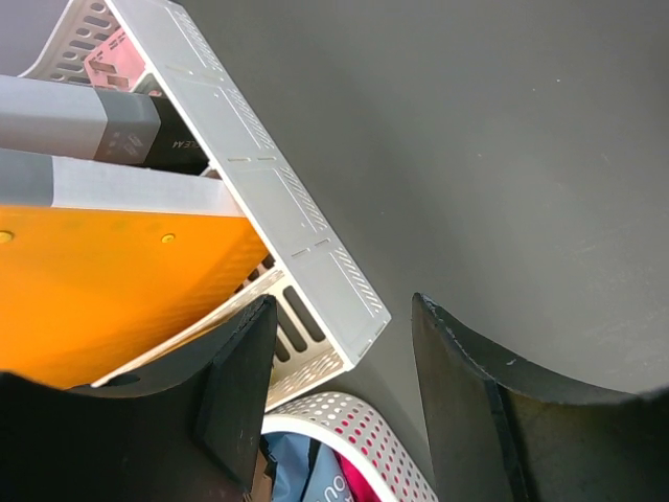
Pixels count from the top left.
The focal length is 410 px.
jaw tips to the white basket located at [338, 418] forward along the tool axis - 2.5 centimetres.
